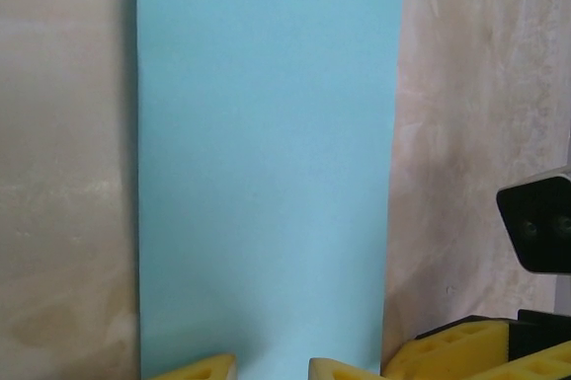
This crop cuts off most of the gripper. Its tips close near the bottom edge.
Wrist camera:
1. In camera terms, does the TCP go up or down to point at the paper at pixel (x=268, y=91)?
Up
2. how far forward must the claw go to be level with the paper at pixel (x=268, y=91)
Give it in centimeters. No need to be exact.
Roughly 4 centimeters
